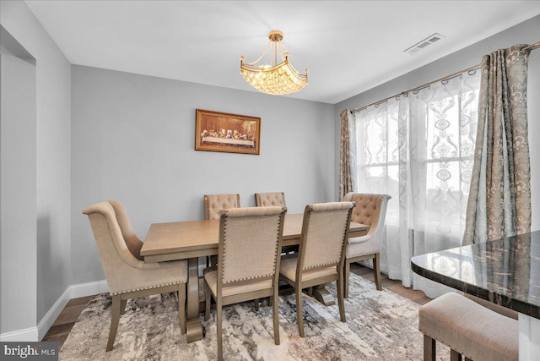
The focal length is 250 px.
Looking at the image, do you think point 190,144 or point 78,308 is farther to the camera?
point 190,144

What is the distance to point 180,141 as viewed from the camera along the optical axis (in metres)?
3.20

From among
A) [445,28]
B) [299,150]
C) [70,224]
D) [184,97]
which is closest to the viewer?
[445,28]

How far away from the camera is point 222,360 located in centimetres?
165

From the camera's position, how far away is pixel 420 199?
9.20ft

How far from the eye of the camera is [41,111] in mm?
2006

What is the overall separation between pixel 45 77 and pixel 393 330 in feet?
11.8

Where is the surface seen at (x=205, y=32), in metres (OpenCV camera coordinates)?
(-0.58, -1.32, 2.19)

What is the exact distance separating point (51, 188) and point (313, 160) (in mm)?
3305

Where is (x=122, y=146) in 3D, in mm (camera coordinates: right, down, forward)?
(-1756, -402, 2928)

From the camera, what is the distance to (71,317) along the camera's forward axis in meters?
2.26

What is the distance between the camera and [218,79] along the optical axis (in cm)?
317

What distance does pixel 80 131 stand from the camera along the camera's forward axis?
9.03ft

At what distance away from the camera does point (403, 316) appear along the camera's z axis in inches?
87.4

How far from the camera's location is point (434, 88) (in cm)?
265

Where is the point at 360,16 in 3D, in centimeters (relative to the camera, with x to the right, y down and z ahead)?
(73, -132, 198)

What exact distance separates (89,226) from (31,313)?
1.08 meters

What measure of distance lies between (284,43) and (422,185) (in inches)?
84.5

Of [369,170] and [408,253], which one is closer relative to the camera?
[408,253]

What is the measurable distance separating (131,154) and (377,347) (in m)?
3.13

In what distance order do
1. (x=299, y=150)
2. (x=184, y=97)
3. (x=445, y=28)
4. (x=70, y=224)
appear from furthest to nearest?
1. (x=299, y=150)
2. (x=184, y=97)
3. (x=70, y=224)
4. (x=445, y=28)

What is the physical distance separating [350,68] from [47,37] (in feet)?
9.94

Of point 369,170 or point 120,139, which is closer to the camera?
point 120,139
